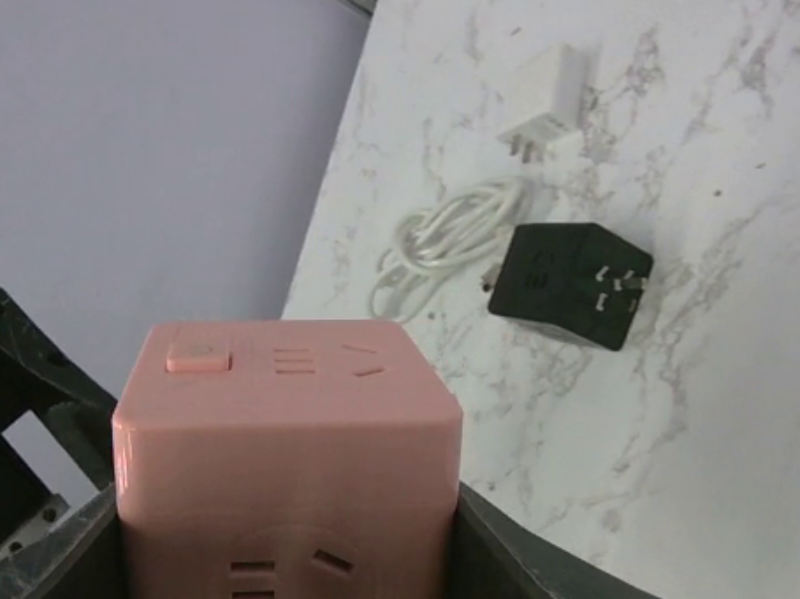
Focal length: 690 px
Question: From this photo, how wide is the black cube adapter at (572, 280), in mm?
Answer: The black cube adapter at (572, 280): about 80 mm.

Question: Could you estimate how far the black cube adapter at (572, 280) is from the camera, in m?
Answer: Looks like 0.375 m.

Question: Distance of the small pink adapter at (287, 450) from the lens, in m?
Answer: Estimated at 0.110 m.

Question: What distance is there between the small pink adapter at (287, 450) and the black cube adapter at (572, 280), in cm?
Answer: About 31.3 cm, straight-line.

